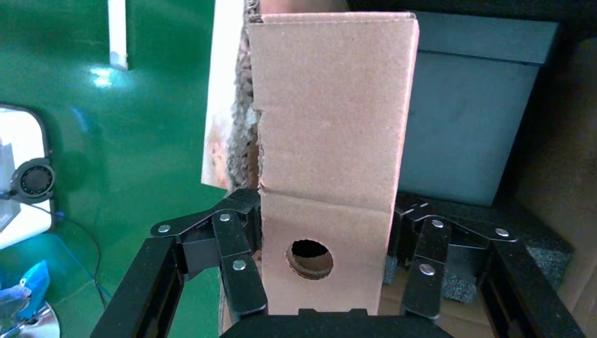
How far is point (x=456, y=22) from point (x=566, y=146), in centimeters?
Approx. 19 centimeters

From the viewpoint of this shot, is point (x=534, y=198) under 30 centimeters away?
No

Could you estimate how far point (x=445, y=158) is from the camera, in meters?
Approx. 0.39 meters

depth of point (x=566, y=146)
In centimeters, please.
Approx. 35 centimeters

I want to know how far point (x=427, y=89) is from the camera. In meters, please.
Approx. 0.37 meters

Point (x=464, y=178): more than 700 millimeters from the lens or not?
No

